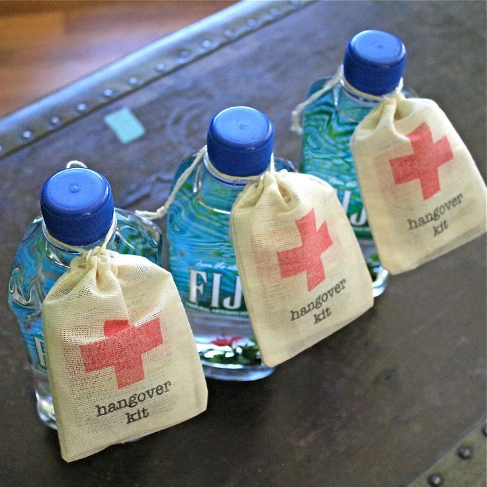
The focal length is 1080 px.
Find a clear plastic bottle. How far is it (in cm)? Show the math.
Pixel: (214, 243)
Edges: (212, 376), (224, 110)
Size in pixels = sqrt((224 - 212)**2 + (376 - 110)**2) = 266 px
Physical size ~ 12.4 cm
Distance from the camera = focal length * physical size / size in pixels = 1080 * 12.4 / 266 = 50.3 cm
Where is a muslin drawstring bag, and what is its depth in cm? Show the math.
Pixel: (118, 353)
Edges: (114, 221), (126, 440)
Size in pixels = sqrt((126 - 114)**2 + (440 - 221)**2) = 219 px
Physical size ~ 9.0 cm
Distance from the camera = focal length * physical size / size in pixels = 1080 * 9.0 / 219 = 44.4 cm
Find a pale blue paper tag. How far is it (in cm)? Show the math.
Pixel: (125, 125)
Edges: (110, 114), (141, 136)
Size in pixels = sqrt((141 - 110)**2 + (136 - 114)**2) = 38 px
Physical size ~ 2.2 cm
Distance from the camera = focal length * physical size / size in pixels = 1080 * 2.2 / 38 = 62.5 cm
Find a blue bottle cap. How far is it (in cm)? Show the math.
Pixel: (77, 206)
Edges: (65, 169), (88, 244)
Size in pixels = sqrt((88 - 65)**2 + (244 - 169)**2) = 78 px
Physical size ~ 3.1 cm
Distance from the camera = focal length * physical size / size in pixels = 1080 * 3.1 / 78 = 42.9 cm
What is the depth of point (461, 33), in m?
0.674
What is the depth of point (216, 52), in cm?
64.7
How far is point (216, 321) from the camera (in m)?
0.533
